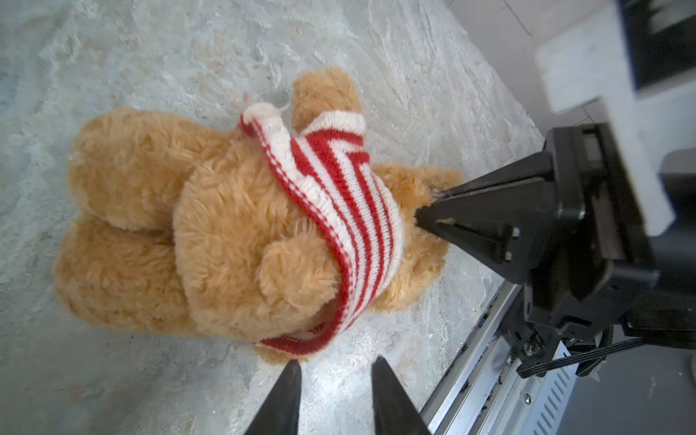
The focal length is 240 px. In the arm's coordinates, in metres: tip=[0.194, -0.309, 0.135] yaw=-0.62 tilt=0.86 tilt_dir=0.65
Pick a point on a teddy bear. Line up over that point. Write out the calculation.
Teddy bear: pixel (197, 247)
Spot straight below the gripper: (283, 347)
Error right in the image ≈ -0.057 m
Error up in the image ≈ 0.045 m
Image right, in the arm's axes = (cos(yaw), sin(yaw)) = (cos(-0.62), sin(-0.62)) = (0.814, -0.581)
Image up, in the arm's axes = (-sin(yaw), cos(yaw)) = (0.581, 0.814)
Move = error right * image right + error up * image up = -0.057 * (0.814, -0.581) + 0.045 * (0.581, 0.814) = (-0.020, 0.070) m
New position = tip + move = (0.194, -0.309) + (-0.020, 0.070) = (0.174, -0.239) m
Length of the move = sqrt((-0.020)^2 + 0.070^2) = 0.073 m
Lined up already (within 0.02 m)? 0.073 >= 0.02, so no
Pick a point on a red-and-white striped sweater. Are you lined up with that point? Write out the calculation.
Red-and-white striped sweater: pixel (320, 164)
Spot straight below the gripper: (283, 347)
Error right in the image ≈ -0.009 m (as if seen from straight overhead; perspective puts the point's pixel right of the landing spot)
Error up in the image ≈ 0.083 m
Image right, in the arm's axes = (cos(yaw), sin(yaw)) = (cos(-0.62), sin(-0.62)) = (0.814, -0.581)
Image up, in the arm's axes = (-sin(yaw), cos(yaw)) = (0.581, 0.814)
Move = error right * image right + error up * image up = -0.009 * (0.814, -0.581) + 0.083 * (0.581, 0.814) = (0.041, 0.073) m
New position = tip + move = (0.194, -0.309) + (0.041, 0.073) = (0.235, -0.236) m
Length of the move = sqrt(0.041^2 + 0.073^2) = 0.084 m
Lined up (within 0.02 m)? 0.084 >= 0.02, so no
